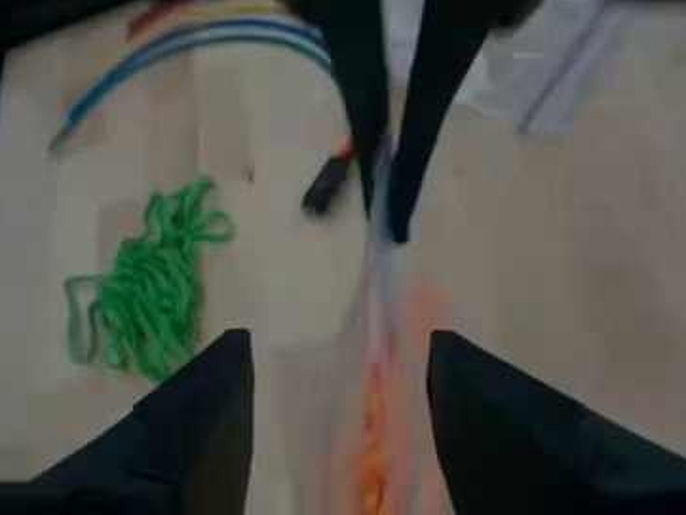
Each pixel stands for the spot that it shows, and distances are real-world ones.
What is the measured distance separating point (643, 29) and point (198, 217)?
1.042 feet

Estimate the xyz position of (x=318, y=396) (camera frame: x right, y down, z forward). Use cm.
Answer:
(-1.5, 8.0, 35.6)

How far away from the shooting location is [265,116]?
0.461 m

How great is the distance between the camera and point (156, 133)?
48.0 centimetres

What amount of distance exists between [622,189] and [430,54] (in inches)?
9.58

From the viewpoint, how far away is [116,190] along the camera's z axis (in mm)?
463

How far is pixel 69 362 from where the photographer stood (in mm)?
404

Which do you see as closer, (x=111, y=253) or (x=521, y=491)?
(x=521, y=491)

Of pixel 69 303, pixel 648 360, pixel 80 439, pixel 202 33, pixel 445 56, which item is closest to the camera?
pixel 445 56

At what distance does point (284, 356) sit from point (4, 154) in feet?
1.095

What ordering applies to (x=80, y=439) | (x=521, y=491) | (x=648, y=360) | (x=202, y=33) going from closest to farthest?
(x=521, y=491) < (x=648, y=360) < (x=80, y=439) < (x=202, y=33)

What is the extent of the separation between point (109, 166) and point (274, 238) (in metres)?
0.167

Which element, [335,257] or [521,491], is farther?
[335,257]

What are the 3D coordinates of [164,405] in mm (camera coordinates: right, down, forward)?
(-22, 18, 73)

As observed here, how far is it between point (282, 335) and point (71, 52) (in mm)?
370

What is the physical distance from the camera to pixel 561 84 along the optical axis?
413mm

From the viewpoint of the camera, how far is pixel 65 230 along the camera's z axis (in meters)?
0.457

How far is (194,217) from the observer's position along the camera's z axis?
42.6cm

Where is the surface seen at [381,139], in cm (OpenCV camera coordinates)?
(1.0, -3.4, 18.1)

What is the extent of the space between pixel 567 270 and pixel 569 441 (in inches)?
12.09

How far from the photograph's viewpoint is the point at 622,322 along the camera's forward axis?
33.9cm

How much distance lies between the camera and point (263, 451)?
348mm

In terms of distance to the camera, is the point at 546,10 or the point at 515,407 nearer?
the point at 515,407
